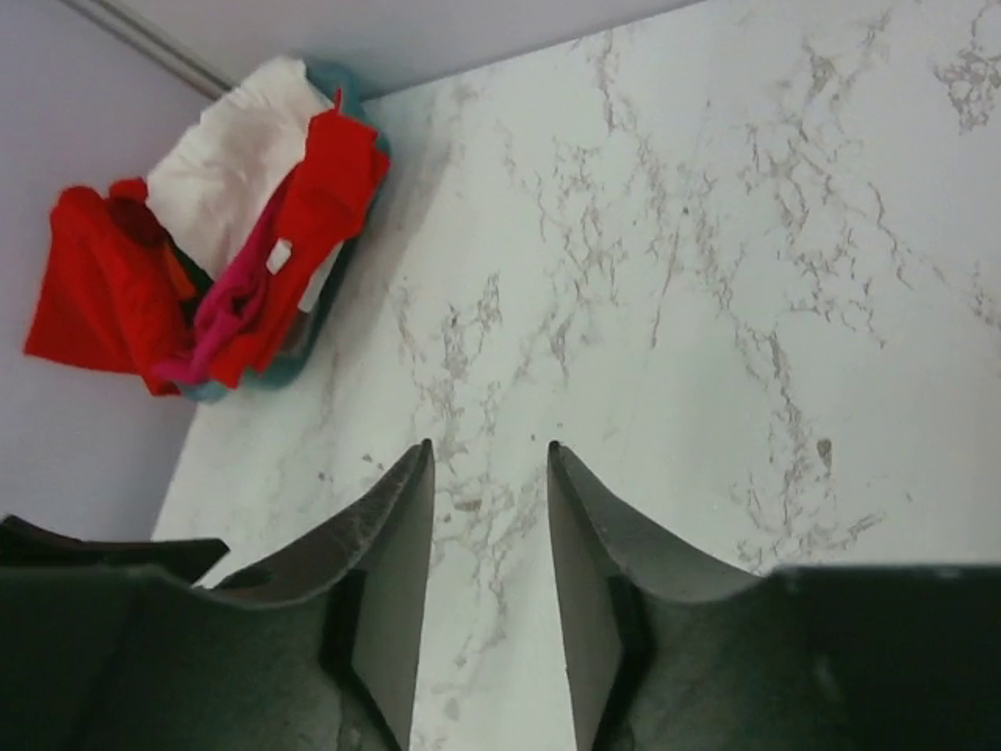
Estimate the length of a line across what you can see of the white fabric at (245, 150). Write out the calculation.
Real size ~ 22.8 cm
Edge pixels: (173, 237), (305, 78)
Size in the image = sqrt((305 - 173)**2 + (237 - 78)**2) = 207 px
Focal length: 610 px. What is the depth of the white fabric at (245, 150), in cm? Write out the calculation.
Distance from the camera = focal length * real size / size in the image = 610 * 22.8 / 207 = 67.2 cm
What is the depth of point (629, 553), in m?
0.084
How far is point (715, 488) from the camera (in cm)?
34.3
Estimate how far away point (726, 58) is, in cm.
42.3
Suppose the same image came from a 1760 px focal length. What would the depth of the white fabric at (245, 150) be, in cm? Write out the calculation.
Distance from the camera = focal length * real size / size in the image = 1760 * 22.8 / 207 = 193.9 cm
